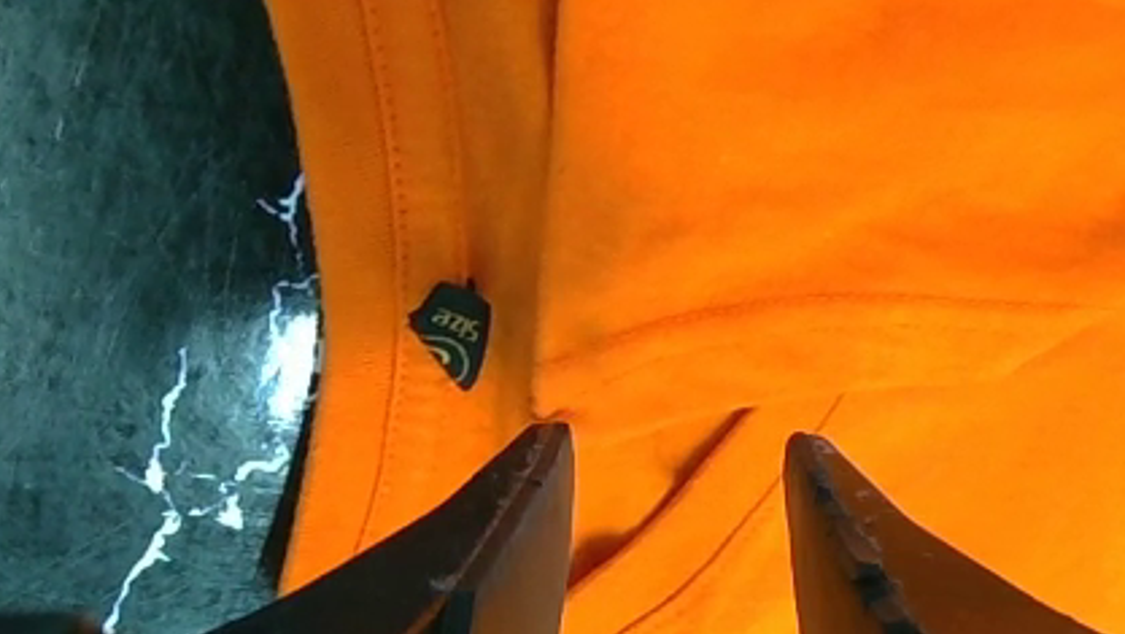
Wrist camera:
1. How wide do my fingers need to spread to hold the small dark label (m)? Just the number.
0.013
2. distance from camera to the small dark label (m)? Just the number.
0.158
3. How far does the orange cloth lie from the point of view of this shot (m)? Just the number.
0.168
